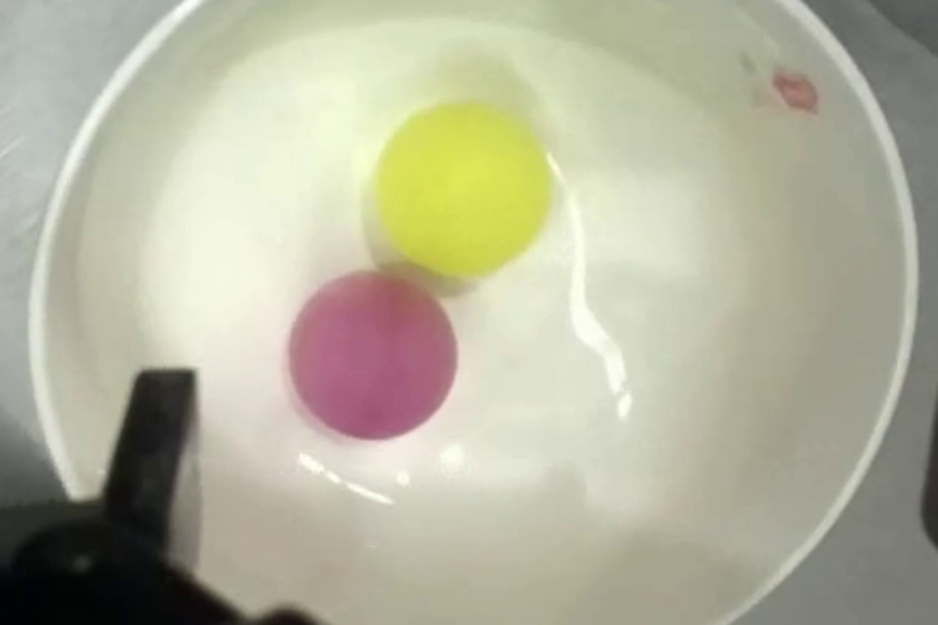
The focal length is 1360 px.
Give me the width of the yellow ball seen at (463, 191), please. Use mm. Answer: 40 mm
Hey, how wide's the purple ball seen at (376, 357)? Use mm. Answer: 39 mm
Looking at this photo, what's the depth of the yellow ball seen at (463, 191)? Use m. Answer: 0.292 m
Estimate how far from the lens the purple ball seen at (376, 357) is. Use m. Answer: 0.311 m
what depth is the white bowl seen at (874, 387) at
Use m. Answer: 0.277 m
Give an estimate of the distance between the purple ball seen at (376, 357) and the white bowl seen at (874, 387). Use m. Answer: 0.105 m
